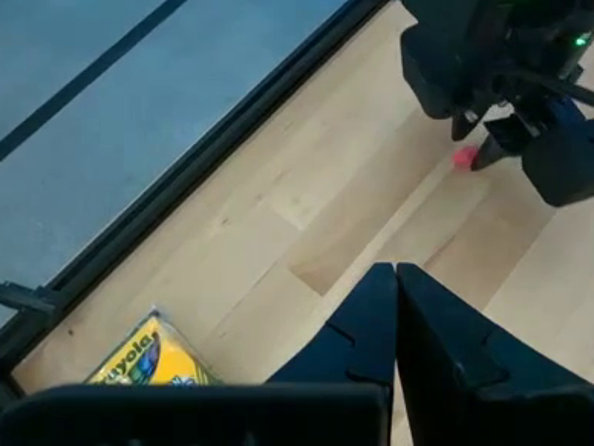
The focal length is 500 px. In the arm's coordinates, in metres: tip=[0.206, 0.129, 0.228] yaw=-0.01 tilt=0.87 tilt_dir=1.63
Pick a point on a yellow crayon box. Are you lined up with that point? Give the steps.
Yellow crayon box: at (146, 362)
Going straight down, the gripper lands at: (400, 418)
Error right in the picture: about -0.164 m
Error up in the picture: about 0.033 m
Picture right, in the arm's axes = (cos(yaw), sin(yaw)) = (cos(-0.01), sin(-0.01)) = (1.000, -0.010)
Picture up, in the arm's axes = (-sin(yaw), cos(yaw)) = (0.010, 1.000)
Move = error right * picture right + error up * picture up = -0.164 * (1.000, -0.010) + 0.033 * (0.010, 1.000) = (-0.164, 0.035) m
Target = tip + move = (0.206, 0.129) + (-0.164, 0.035) = (0.042, 0.164) m
Length of the move = sqrt((-0.164)^2 + 0.035^2) = 0.168 m
Lined up (within 0.02 m)? 0.168 >= 0.02, so no
